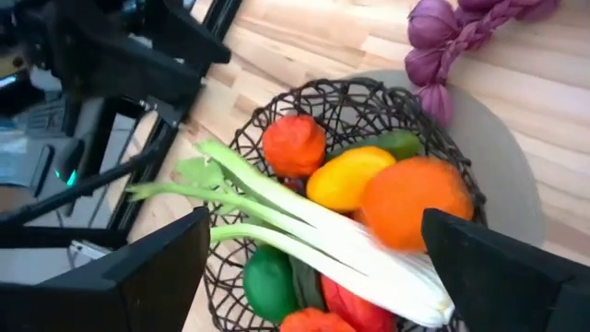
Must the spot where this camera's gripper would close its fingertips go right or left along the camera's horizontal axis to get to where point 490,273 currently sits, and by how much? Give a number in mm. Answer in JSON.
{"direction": "right", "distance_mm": 40}

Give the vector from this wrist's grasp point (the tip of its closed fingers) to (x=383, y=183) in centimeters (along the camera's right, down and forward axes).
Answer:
(6.0, -0.8, 12.4)

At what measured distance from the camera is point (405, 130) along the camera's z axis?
0.966 feet

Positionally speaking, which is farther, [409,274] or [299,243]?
[299,243]

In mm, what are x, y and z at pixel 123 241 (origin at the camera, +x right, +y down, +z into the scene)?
(-401, 169, 700)

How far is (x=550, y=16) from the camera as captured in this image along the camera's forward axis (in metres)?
0.298

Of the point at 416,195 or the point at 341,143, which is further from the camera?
the point at 341,143

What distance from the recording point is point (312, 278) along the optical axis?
30.4cm

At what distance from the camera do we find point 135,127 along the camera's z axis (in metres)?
0.787

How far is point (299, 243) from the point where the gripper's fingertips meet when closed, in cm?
19.3

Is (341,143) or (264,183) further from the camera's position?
(341,143)

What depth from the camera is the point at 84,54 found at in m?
0.176

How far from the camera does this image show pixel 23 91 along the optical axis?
16.8 centimetres

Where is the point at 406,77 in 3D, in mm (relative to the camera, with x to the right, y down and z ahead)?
(142, -115, 374)

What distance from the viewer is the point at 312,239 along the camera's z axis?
0.950 ft

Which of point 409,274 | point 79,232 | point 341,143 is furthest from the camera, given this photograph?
point 79,232

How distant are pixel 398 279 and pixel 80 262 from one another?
68.9 centimetres

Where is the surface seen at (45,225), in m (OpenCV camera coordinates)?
(-0.486, 0.110, 0.581)

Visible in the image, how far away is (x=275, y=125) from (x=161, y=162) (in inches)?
16.97

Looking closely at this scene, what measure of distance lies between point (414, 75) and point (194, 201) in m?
0.441

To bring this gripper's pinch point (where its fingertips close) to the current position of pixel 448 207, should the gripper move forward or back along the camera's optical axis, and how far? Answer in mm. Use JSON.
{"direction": "forward", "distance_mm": 96}

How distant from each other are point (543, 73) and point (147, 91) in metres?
0.358

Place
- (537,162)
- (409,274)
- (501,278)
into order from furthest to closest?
(537,162) → (409,274) → (501,278)

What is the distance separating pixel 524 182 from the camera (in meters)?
0.281

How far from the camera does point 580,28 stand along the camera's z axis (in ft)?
0.926

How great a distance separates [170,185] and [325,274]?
0.593 ft

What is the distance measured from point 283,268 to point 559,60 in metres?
0.346
